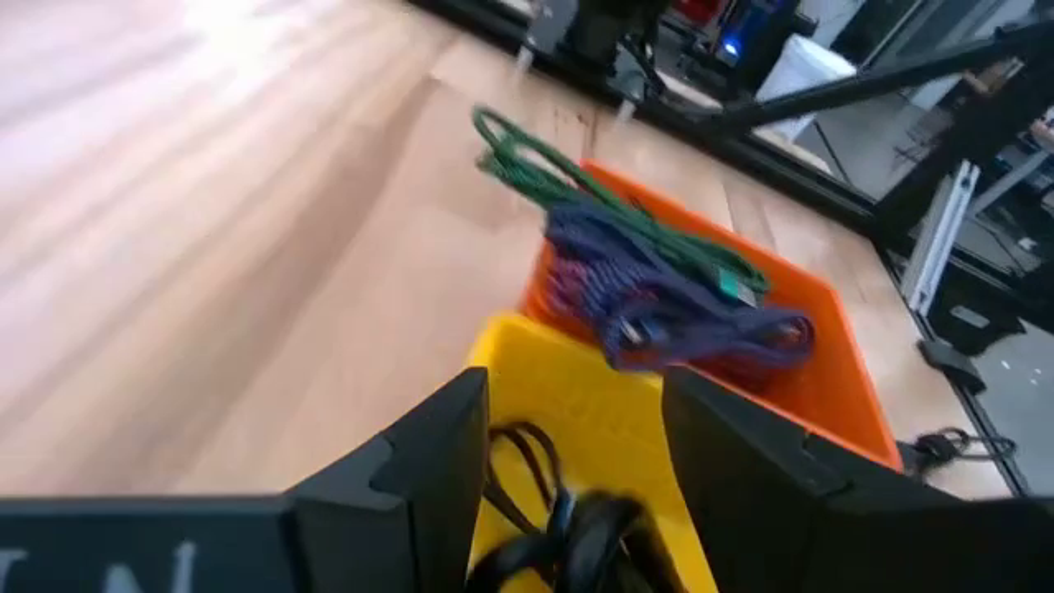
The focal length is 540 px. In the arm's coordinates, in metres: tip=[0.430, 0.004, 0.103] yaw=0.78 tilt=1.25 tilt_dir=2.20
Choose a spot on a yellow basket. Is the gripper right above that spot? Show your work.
Yellow basket: at (590, 404)
Where the gripper would land: (430, 590)
Gap right in the image ≈ 0.032 m
Gap up in the image ≈ 0.042 m
Image right, in the arm's axes = (cos(yaw), sin(yaw)) = (cos(0.78), sin(0.78)) = (0.711, 0.703)
Image up, in the arm's axes = (-sin(yaw), cos(yaw)) = (-0.703, 0.711)
Move = gap right × image right + gap up × image up = 0.032 × (0.711, 0.703) + 0.042 × (-0.703, 0.711) = (-0.007, 0.052) m
Target = tip + move = (0.430, 0.004) + (-0.007, 0.052) = (0.423, 0.056) m
Distance to move = √((-0.007)² + 0.052²) = 0.052 m
Lined up (within 0.02 m)? 0.052 ≥ 0.02, so no
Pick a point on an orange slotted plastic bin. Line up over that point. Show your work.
Orange slotted plastic bin: at (820, 394)
Where the gripper would land: (430, 590)
Gap right in the image ≈ 0.152 m
Gap up in the image ≈ 0.084 m
Image right, in the arm's axes = (cos(yaw), sin(yaw)) = (cos(0.78), sin(0.78)) = (0.711, 0.703)
Image up, in the arm's axes = (-sin(yaw), cos(yaw)) = (-0.703, 0.711)
Move = gap right × image right + gap up × image up = 0.152 × (0.711, 0.703) + 0.084 × (-0.703, 0.711) = (0.049, 0.167) m
Target = tip + move = (0.430, 0.004) + (0.049, 0.167) = (0.479, 0.171) m
Distance to move = √(0.049² + 0.167²) = 0.174 m
Already lined up (within 0.02 m)? 0.174 ≥ 0.02, so no
